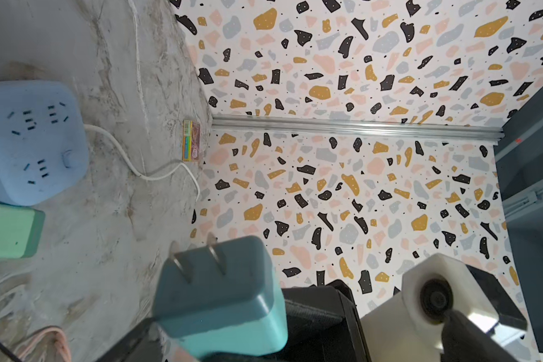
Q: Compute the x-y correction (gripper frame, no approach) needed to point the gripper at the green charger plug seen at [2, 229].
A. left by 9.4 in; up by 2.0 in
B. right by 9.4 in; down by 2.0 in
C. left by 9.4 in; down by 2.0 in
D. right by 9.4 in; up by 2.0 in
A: C. left by 9.4 in; down by 2.0 in
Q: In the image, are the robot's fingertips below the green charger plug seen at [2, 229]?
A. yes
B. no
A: A. yes
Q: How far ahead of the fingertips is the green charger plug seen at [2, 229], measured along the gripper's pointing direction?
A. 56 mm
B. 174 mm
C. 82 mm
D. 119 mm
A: D. 119 mm
